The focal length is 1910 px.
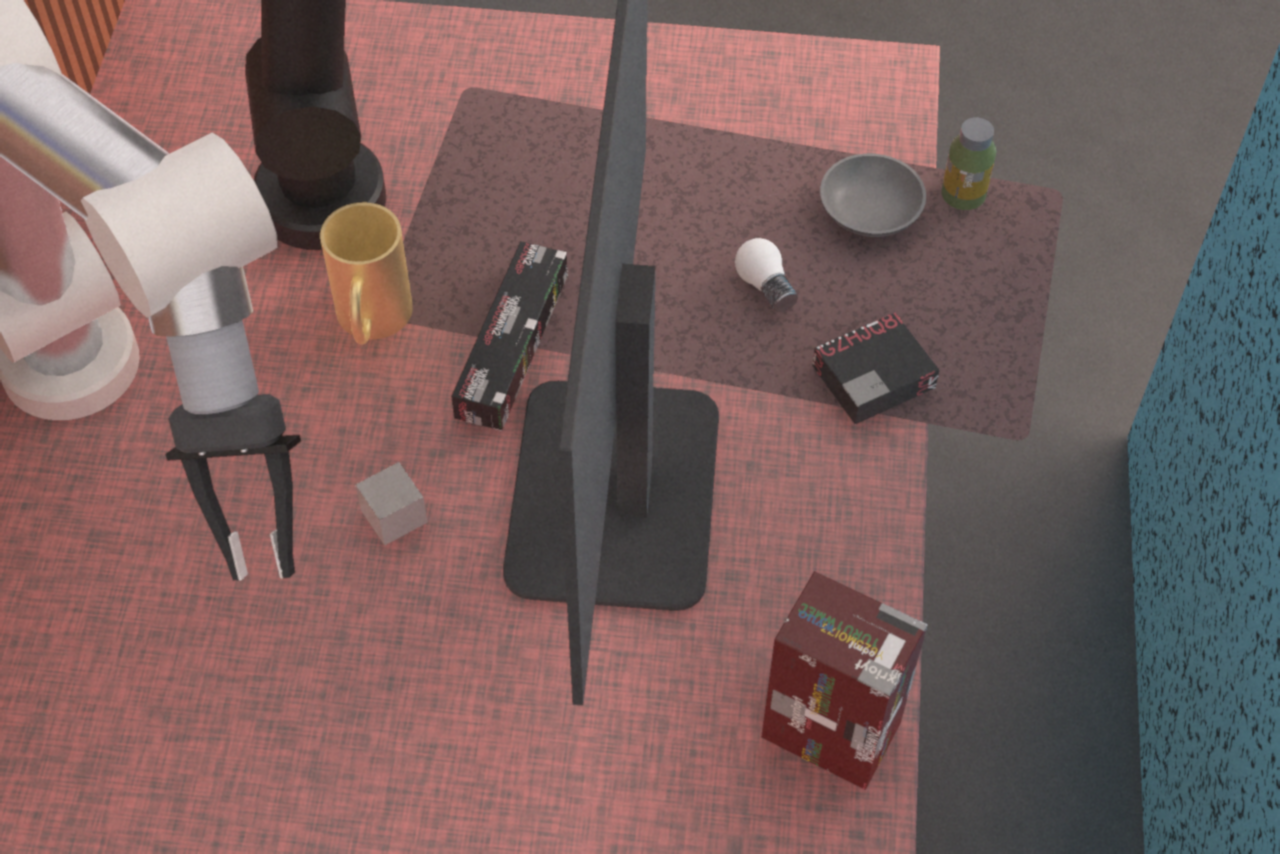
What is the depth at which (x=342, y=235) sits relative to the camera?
1697mm

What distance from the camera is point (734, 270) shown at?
1775 millimetres

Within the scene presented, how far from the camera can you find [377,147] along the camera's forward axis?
1860mm

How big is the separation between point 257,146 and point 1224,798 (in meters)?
1.100

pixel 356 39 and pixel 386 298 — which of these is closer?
pixel 386 298

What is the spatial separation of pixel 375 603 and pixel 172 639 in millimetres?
166

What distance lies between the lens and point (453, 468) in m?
1.651

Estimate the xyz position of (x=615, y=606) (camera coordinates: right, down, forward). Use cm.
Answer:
(-2.0, 14.8, 157.2)

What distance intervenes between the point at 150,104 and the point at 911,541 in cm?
87.4

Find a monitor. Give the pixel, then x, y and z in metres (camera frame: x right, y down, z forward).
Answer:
[606, 391], at (-0.024, -0.025, 1.369)

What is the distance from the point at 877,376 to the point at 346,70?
548mm

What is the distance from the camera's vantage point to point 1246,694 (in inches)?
70.95

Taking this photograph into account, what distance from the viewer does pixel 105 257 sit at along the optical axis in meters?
1.337

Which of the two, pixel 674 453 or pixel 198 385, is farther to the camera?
pixel 674 453

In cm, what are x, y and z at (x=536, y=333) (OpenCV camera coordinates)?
(-9.3, -8.4, 170.6)

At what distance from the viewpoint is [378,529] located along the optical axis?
1.596 m

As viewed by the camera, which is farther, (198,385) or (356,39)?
(356,39)

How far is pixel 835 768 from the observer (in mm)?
1482
